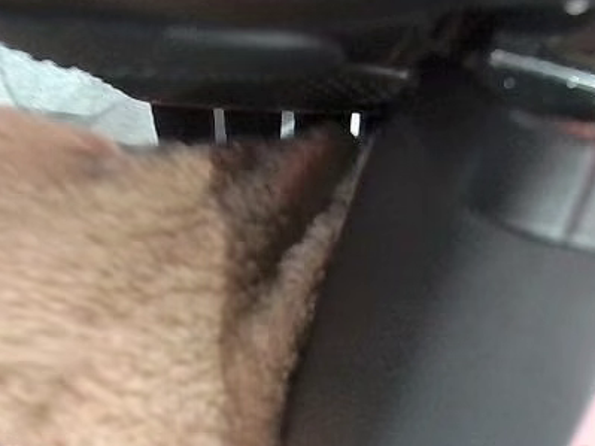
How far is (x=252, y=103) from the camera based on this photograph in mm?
74

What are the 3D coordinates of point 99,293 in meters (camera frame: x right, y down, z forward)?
(-0.032, 0.011, 0.071)

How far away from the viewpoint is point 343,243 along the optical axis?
67 millimetres

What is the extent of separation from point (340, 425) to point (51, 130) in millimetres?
67

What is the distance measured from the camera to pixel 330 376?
0.218ft

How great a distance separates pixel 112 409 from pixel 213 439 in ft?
0.06

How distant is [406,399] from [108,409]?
0.151 feet

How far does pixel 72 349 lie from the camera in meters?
0.07

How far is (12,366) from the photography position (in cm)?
7.0

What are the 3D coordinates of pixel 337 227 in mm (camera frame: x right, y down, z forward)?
(6, 1, 72)

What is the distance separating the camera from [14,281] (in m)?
0.07

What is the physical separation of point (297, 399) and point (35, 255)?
48mm

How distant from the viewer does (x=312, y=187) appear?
0.07 m

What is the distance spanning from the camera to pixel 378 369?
0.198 feet

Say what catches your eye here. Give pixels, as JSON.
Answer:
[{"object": "bunched fabric", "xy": [32, 339]}]
